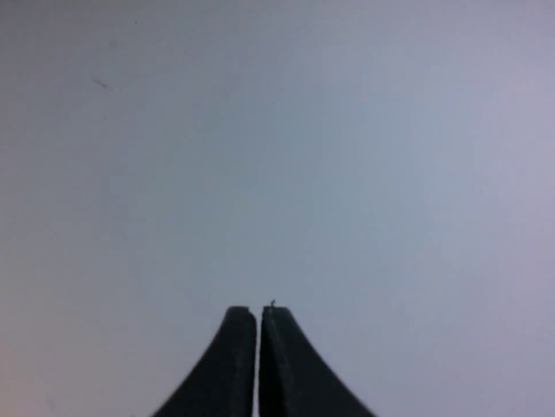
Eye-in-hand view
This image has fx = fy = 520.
Operator: How far from the camera would you say the surface at (89, 41) is, in millimeters? Tell me briefly.
Robot: 558mm.
Operator: How far does the camera sit from the surface at (384, 243), in millimeters? Tell me briefly.
Robot: Approximately 541mm.
Operator: What's the depth to the surface at (484, 275), in millimeters? Tell me briefly.
Robot: Its depth is about 536mm.
Operator: How far back from the lens is the surface at (473, 19), in millimeters? Tell me briefly.
Robot: It's 539mm away.
Operator: At what distance from the camera does the surface at (62, 365) appear, in millimeters? Tell me briefly.
Robot: It's 550mm away.
